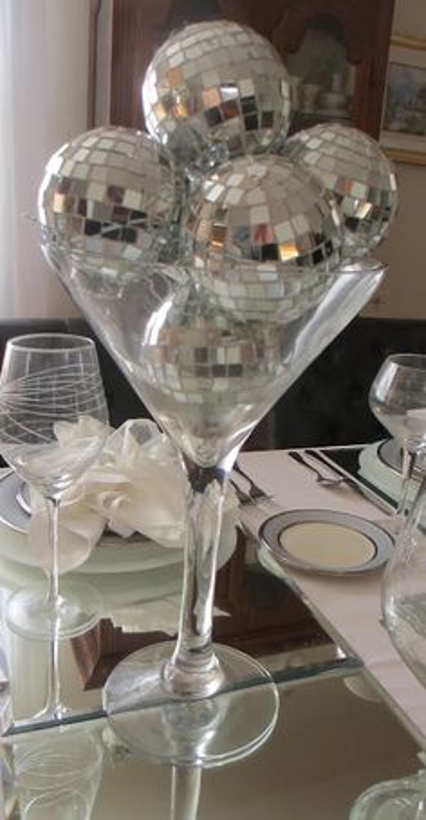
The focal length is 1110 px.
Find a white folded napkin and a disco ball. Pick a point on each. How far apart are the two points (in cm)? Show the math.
White folded napkin: pixel (123, 497), depth ~ 105.9 cm
Disco ball: pixel (262, 237), depth ~ 77.8 cm
Gap in the image plane ~ 23.8 cm
Depth gap = 105.9 - 77.8 = 28.1 cm
Distance = sqrt(gap in the image plane**2 + depth gap**2) = sqrt(23.8**2 + 28.1**2) = 36.8 cm
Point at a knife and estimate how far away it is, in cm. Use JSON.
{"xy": [352, 483], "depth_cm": 134.4}
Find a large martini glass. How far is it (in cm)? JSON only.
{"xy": [206, 436], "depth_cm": 86.8}
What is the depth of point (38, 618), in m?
1.000
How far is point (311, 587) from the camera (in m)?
1.066
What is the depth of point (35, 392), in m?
0.956
